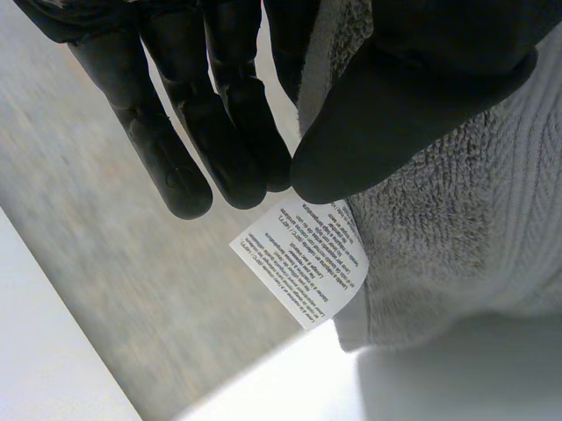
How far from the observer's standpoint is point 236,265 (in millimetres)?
594

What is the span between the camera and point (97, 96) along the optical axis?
0.55m

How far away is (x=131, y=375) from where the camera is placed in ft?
1.88
